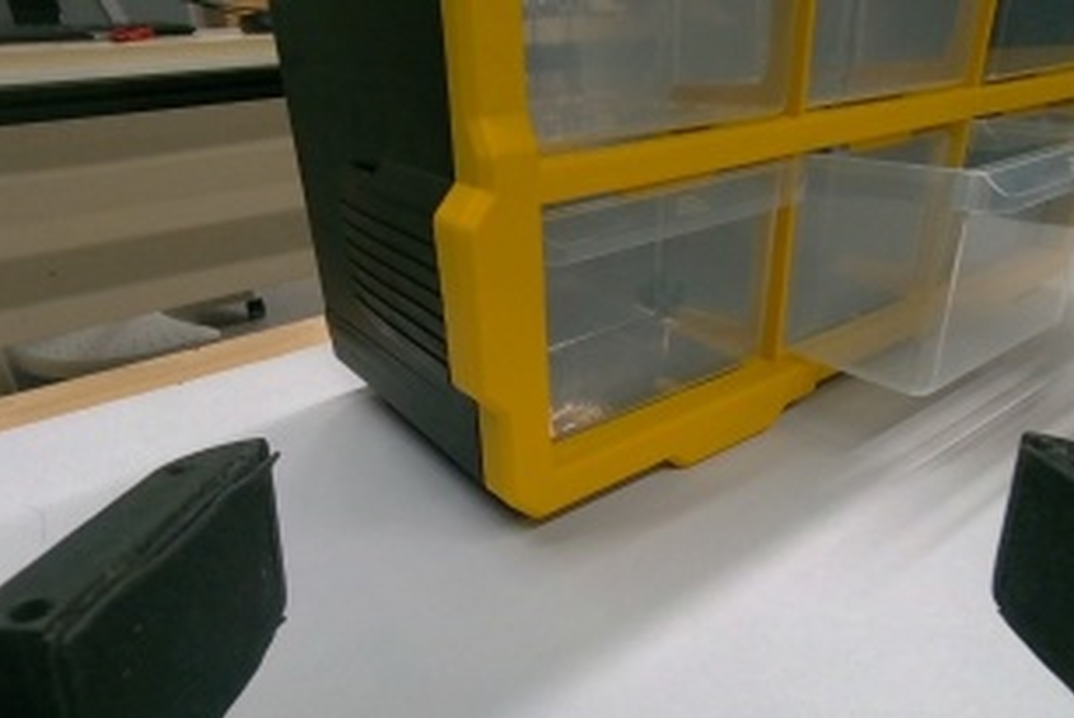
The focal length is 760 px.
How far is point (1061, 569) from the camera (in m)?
0.079
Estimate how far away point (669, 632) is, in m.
0.218
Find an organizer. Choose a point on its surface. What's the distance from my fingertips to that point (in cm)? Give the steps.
Where the fingertips would meet: at (621, 470), depth ≈ 11.4 cm
Organizer: at (673, 204), depth ≈ 24.3 cm
Ahead = object depth - fingertip depth = 24.3 - 11.4 = 12.9 cm
Right of the fingertips ≈ 2.8 cm
Down from the fingertips ≈ -7.6 cm
Straight-line distance = √(ahead² + right² + down²) = √(12.9² + 2.8² + (-7.6)²) = 15.2 cm
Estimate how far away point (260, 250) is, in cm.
127.8
